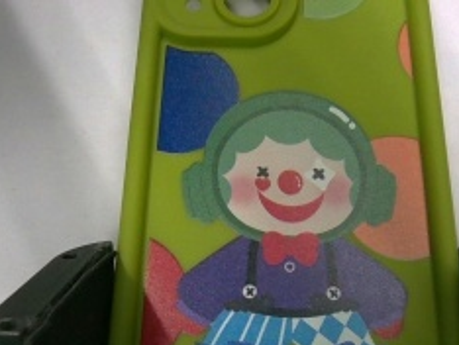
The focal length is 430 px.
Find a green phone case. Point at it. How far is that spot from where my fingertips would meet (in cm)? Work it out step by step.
Where the fingertips would meet: at (272, 267), depth ≈ 11.2 cm
Green phone case: at (285, 236), depth ≈ 8.5 cm
Forward = object depth − fingertip depth = 8.5 − 11.2 = -2.7 cm
Right of the fingertips ≈ 0.0 cm
Down from the fingertips ≈ -0.8 cm
Distance = √(forward² + right² + down²) = √((-2.7)² + 0.0² + (-0.8)²) = 2.8 cm
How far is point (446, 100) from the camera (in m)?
0.12
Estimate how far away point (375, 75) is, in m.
0.10
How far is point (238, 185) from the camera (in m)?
0.09
